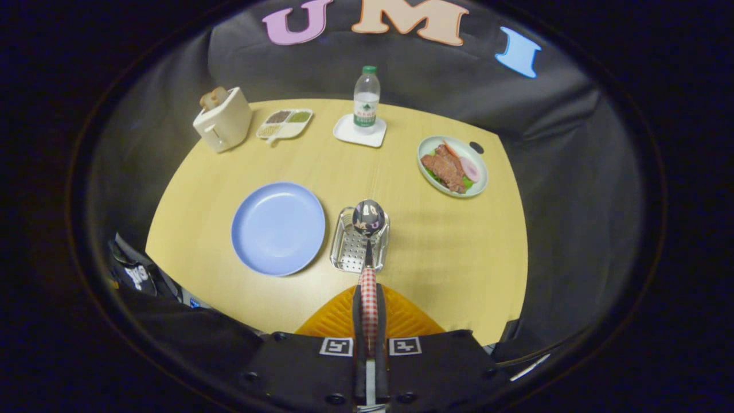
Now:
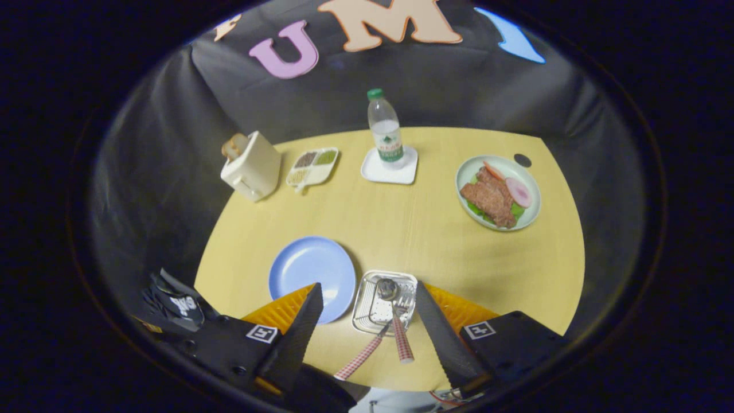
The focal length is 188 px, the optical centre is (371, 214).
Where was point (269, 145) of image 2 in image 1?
[245, 101]
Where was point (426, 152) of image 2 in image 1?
[394, 125]
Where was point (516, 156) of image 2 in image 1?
[471, 143]
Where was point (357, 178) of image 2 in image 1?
[328, 137]
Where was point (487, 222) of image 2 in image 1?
[441, 186]
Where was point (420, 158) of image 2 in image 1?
[388, 129]
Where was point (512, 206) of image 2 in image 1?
[463, 177]
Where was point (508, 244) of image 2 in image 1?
[457, 206]
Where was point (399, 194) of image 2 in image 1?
[366, 154]
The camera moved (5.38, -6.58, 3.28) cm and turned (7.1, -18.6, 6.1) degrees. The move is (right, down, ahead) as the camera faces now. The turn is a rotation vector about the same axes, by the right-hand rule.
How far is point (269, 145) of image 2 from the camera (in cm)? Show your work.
Same point in image 1: (245, 101)
Lens distortion: too large to triangulate
Estimated depth ~ 53.0 cm
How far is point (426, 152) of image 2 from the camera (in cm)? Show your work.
Same point in image 1: (394, 125)
Lens distortion: too large to triangulate
Estimated depth ~ 44.8 cm
